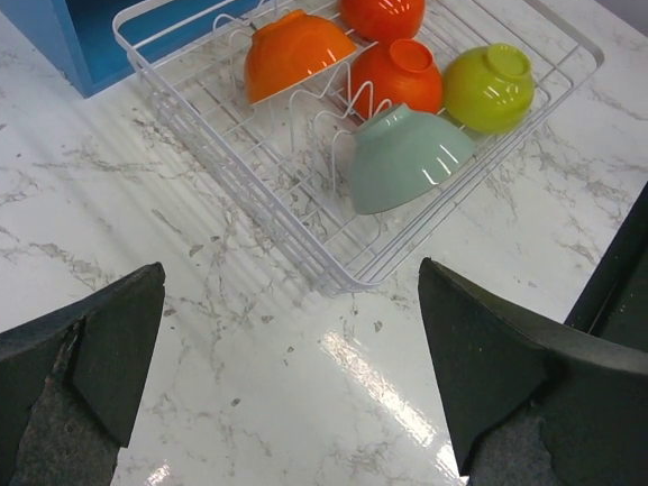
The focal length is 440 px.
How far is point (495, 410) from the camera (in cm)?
9.2
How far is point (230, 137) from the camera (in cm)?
46.8
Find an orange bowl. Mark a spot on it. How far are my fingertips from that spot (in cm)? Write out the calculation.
Where the fingertips would meet: pixel (290, 273), depth ≈ 14.9 cm
Orange bowl: pixel (302, 43), depth ≈ 39.3 cm
Ahead = object depth − fingertip depth = 39.3 − 14.9 = 24.4 cm
Right of the fingertips ≈ 0.8 cm
Down from the fingertips ≈ -17.5 cm
Straight-line distance = √(ahead² + right² + down²) = √(24.4² + 0.8² + (-17.5)²) = 30.0 cm
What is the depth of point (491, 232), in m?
0.48
